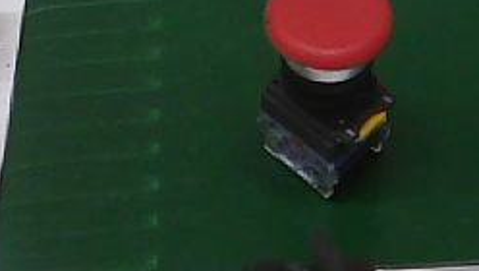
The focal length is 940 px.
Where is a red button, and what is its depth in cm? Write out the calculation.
Pixel: (331, 12)
Endpoints: (265, 17), (391, 17)
Size in the image = 391 - 265 = 126 px
Physical size ~ 3.7 cm
Depth = focal length * physical size / size in the image = 940 * 3.7 / 126 = 27.6 cm
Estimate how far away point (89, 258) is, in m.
0.314
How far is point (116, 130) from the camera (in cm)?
34.4
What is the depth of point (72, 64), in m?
0.362
